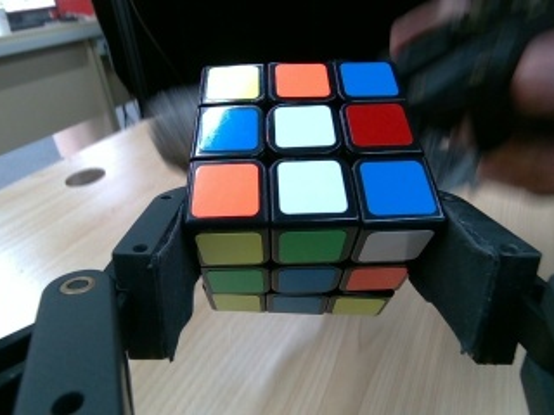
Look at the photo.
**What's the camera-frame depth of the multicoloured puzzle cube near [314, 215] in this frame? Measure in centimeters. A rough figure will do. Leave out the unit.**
8

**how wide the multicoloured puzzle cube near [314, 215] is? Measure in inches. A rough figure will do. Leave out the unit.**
2

